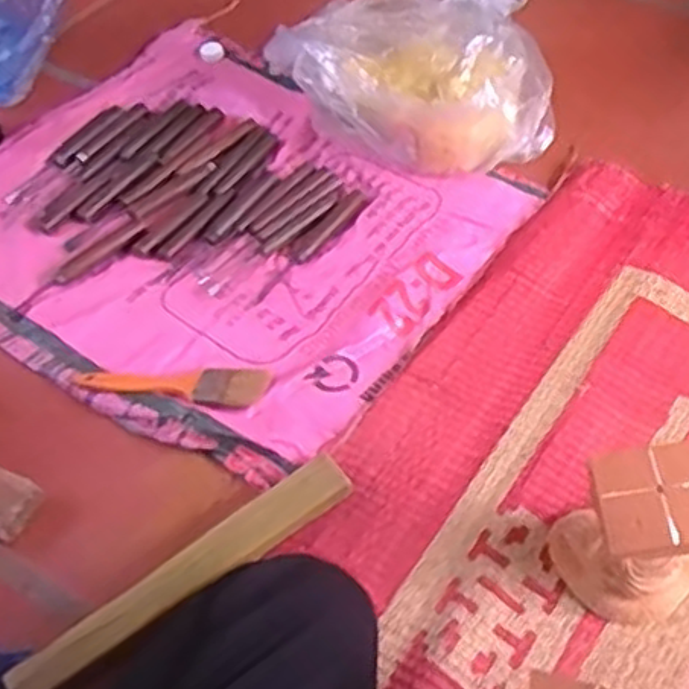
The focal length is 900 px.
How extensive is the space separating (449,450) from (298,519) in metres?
0.139

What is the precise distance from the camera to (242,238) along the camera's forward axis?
3.199ft

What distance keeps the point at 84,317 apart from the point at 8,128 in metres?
0.333

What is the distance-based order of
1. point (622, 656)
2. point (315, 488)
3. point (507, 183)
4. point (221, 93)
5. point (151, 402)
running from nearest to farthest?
point (622, 656) < point (315, 488) < point (151, 402) < point (507, 183) < point (221, 93)

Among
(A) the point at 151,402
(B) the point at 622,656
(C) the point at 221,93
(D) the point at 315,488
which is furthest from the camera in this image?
(C) the point at 221,93

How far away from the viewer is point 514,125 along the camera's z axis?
92.6 centimetres

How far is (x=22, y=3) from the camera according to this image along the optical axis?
1.130m

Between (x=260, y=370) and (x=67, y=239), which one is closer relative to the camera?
(x=260, y=370)

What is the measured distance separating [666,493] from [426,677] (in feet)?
0.771

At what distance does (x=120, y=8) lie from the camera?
1.290 metres

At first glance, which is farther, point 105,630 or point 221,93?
point 221,93

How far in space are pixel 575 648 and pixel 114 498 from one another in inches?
15.77

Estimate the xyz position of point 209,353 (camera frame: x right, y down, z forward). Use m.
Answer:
(-0.125, 0.007, 0.885)

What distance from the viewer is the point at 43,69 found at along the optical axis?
114.2 cm

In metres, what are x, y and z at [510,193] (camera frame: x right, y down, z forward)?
(0.180, -0.164, 0.964)

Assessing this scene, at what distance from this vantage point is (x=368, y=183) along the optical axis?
39.21 inches

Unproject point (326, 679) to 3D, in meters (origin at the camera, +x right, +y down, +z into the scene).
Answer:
(-0.009, 0.196, 0.550)

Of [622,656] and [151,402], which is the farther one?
[151,402]

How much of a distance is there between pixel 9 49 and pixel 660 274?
801 millimetres

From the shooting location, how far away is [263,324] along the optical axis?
2.943 ft

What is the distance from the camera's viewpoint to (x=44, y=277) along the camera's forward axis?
96.9 centimetres

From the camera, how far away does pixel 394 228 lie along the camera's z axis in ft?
3.127

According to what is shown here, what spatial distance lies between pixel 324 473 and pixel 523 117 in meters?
0.433
